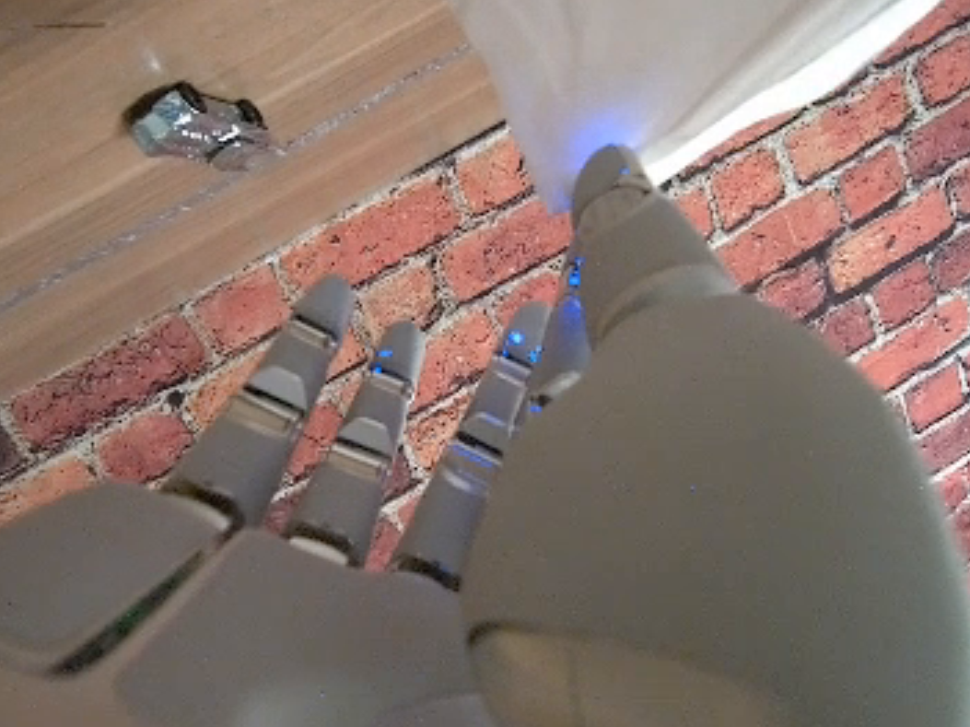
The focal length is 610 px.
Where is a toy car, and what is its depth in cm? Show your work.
Position in the image: (197, 123)
Edges: (194, 159), (207, 94)
Span in pixels = sqrt((207 - 194)^2 + (159 - 94)^2) = 66 px
Real span ≈ 2.6 cm
Depth = focal length * real span / span in pixels = 610 * 2.6 / 66 = 24.0 cm
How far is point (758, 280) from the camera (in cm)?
73.6
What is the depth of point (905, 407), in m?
0.80
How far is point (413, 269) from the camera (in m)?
0.65
